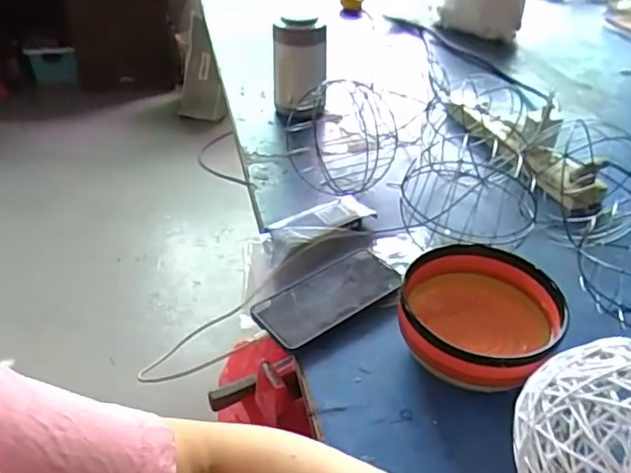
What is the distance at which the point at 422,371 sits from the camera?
55.2 centimetres

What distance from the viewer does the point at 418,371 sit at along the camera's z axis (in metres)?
0.552

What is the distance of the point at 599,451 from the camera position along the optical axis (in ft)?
1.184

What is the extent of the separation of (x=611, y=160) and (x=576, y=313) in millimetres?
288

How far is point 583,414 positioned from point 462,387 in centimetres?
15.2

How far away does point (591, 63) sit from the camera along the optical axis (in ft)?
4.815

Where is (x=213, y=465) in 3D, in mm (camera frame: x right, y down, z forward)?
(-53, 120, 302)

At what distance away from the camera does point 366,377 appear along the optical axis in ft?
1.787

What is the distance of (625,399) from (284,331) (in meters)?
0.322

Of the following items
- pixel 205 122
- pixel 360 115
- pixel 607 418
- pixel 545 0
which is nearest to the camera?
pixel 607 418

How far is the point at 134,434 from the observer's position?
271 millimetres

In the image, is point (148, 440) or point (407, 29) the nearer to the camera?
point (148, 440)

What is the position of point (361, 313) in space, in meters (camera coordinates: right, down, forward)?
(0.049, 0.082, 0.614)

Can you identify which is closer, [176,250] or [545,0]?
[176,250]

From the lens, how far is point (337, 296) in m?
0.624

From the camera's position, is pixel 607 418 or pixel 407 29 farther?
pixel 407 29

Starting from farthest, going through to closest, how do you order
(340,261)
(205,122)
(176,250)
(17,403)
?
(205,122), (176,250), (340,261), (17,403)

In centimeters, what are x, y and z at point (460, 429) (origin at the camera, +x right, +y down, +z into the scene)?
(12.8, 17.0, 51.3)

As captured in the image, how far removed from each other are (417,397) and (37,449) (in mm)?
372

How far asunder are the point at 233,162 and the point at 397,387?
1844 mm

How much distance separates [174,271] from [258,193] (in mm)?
1031

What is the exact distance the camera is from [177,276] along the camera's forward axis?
1.767 metres

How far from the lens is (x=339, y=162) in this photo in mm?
941
